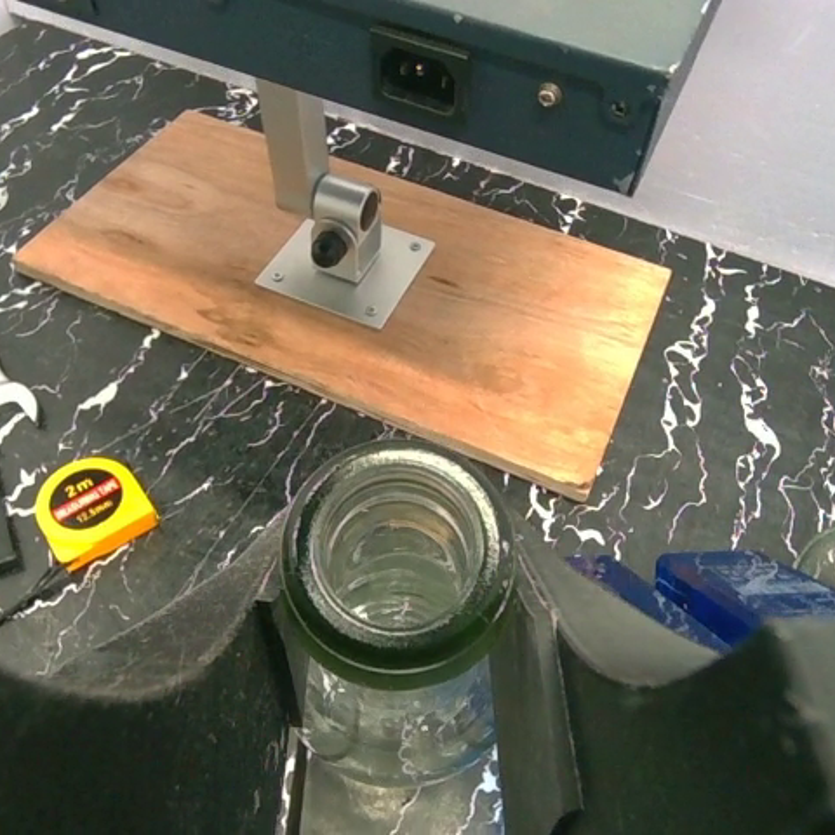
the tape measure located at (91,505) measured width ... 0.056 m
